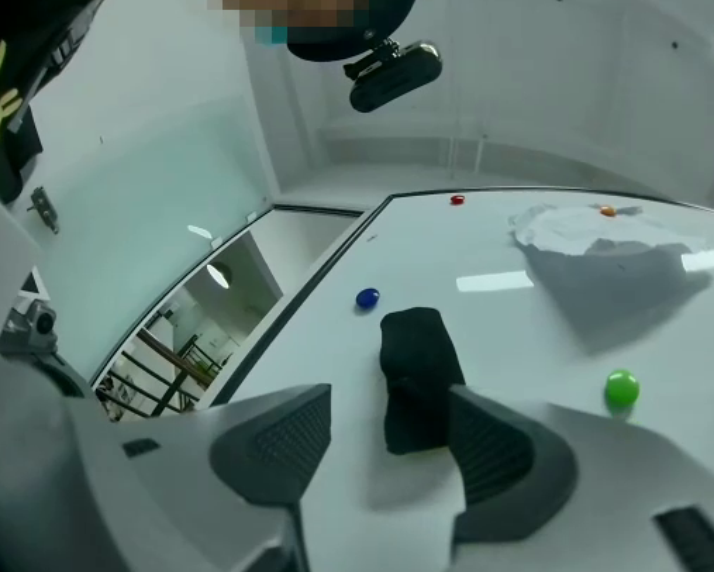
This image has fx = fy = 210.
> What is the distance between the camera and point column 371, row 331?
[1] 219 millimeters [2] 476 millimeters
1
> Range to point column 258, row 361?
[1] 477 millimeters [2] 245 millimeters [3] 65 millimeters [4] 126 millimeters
2
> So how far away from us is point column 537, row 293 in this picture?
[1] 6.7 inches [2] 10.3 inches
1
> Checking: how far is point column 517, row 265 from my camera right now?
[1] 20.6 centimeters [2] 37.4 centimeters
1
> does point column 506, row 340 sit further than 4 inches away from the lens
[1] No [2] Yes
2
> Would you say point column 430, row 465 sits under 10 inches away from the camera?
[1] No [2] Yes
2
